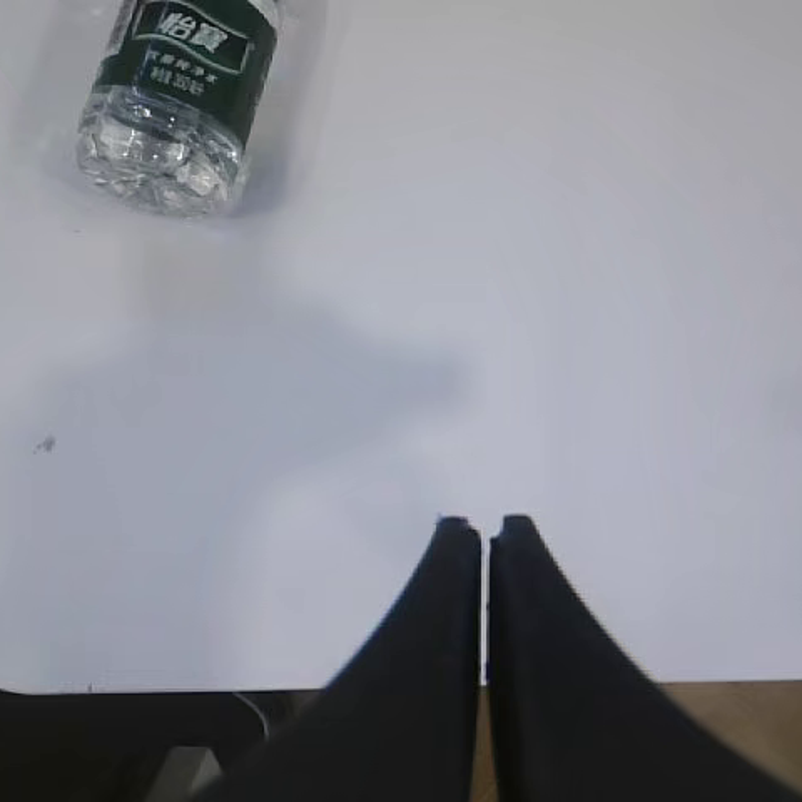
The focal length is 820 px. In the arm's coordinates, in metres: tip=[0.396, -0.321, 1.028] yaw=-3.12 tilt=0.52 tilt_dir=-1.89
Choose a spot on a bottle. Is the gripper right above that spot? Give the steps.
Bottle: at (164, 126)
Where the gripper would land: (366, 459)
Gap right in the picture ~ -0.080 m
Gap up in the picture ~ 0.132 m
Picture right, in the arm's axes = (cos(yaw), sin(yaw)) = (cos(-3.12), sin(-3.12)) = (-1.000, -0.022)
Picture up, in the arm's axes = (-sin(yaw), cos(yaw)) = (0.022, -1.000)
Move = gap right * picture right + gap up * picture up = -0.080 * (-1.000, -0.022) + 0.132 * (0.022, -1.000) = (0.083, -0.130) m
Target = tip + move = (0.396, -0.321) + (0.083, -0.130) = (0.479, -0.451) m
Length of the move = sqrt(0.083**2 + (-0.130)**2) = 0.154 m
Lined up (within 0.02 m)? 0.154 >= 0.02, so no
